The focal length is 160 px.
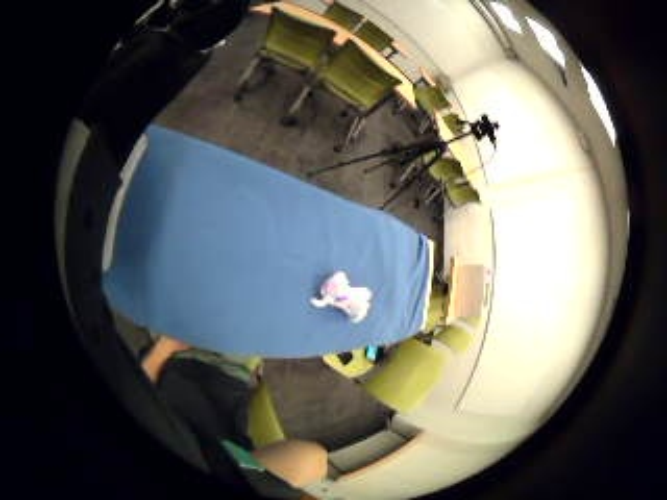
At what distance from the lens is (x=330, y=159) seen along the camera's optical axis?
1256 mm

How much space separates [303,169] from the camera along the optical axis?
113.8cm

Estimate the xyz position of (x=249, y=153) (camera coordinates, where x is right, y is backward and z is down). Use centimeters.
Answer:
(-64.6, -94.3, -63.3)

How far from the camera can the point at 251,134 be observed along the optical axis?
946 mm

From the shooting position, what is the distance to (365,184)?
4.735 ft

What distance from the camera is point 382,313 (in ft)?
1.712

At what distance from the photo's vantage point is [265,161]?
1.002 meters

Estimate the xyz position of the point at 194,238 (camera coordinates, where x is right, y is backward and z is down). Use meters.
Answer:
(-0.292, -0.247, -0.004)

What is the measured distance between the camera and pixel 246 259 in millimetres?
307

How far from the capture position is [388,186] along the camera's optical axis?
62.63 inches

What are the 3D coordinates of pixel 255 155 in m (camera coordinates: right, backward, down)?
(-0.603, -0.965, -0.620)

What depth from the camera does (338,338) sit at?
426mm
